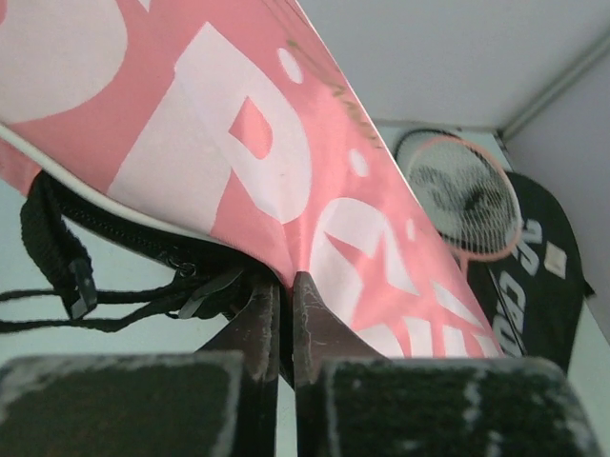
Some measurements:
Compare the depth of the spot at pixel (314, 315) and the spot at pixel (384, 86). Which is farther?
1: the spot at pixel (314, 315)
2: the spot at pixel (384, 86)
2

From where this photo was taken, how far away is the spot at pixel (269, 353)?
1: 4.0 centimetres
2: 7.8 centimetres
2

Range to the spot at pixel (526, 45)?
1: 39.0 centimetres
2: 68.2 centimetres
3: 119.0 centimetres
2

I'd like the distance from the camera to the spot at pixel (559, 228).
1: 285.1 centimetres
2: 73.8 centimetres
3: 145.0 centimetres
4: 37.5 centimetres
2

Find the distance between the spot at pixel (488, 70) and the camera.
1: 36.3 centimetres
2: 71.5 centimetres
2

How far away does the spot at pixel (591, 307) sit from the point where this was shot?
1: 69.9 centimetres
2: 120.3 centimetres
1

